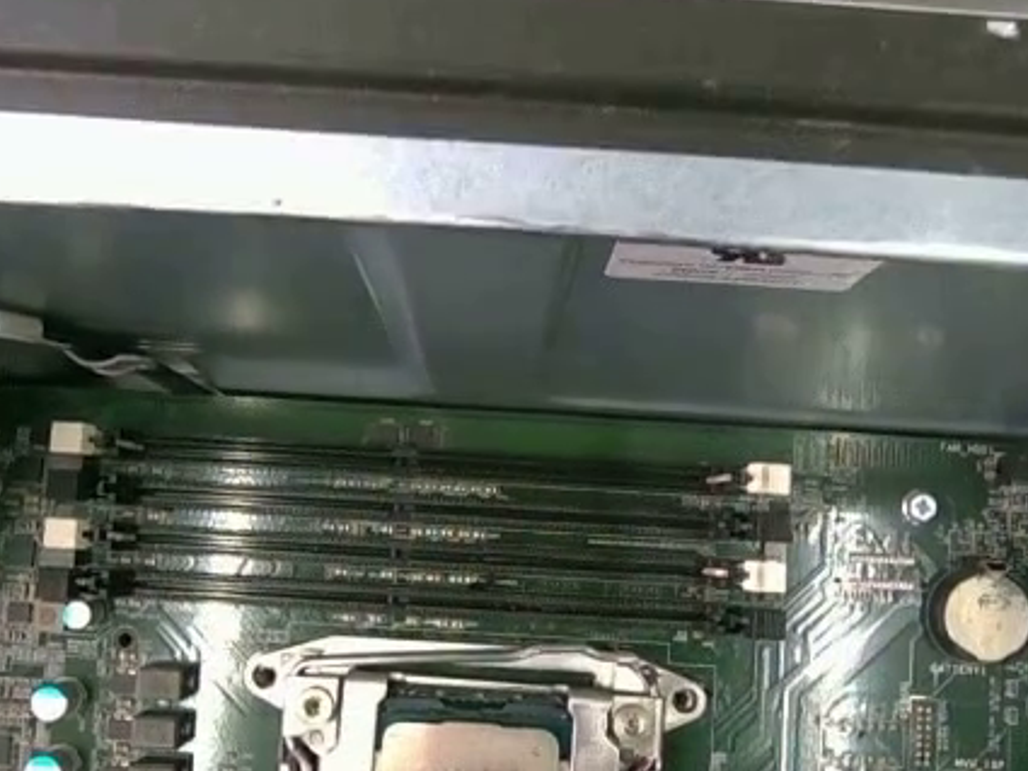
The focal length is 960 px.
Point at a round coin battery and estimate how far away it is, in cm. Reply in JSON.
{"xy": [980, 607], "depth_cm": 21.2}
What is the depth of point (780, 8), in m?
0.071
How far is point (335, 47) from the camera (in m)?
0.070
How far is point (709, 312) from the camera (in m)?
0.135
